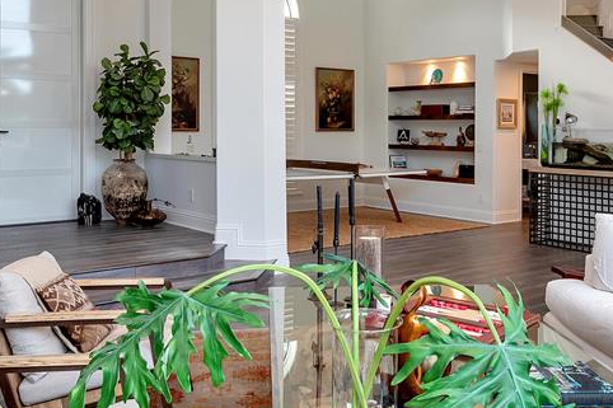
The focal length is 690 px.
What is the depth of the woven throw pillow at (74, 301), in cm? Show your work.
Opposite edges: (49, 282), (99, 344)
True size: about 35.8 cm
Apparent size = sqrt((99 - 49)^2 + (344 - 282)^2) = 80 px
Distance from the camera = focal length * true size / apparent size = 690 * 35.8 / 80 = 308.8 cm
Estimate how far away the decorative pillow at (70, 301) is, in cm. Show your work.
Opposite edges: (50, 282), (99, 344)
True size: about 35.7 cm
Apparent size = sqrt((99 - 50)^2 + (344 - 282)^2) = 79 px
Distance from the camera = focal length * true size / apparent size = 690 * 35.7 / 79 = 311.8 cm
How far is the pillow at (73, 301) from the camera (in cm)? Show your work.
Opposite edges: (49, 282), (99, 344)
True size: about 35.8 cm
Apparent size = sqrt((99 - 49)^2 + (344 - 282)^2) = 80 px
Distance from the camera = focal length * true size / apparent size = 690 * 35.8 / 80 = 308.8 cm
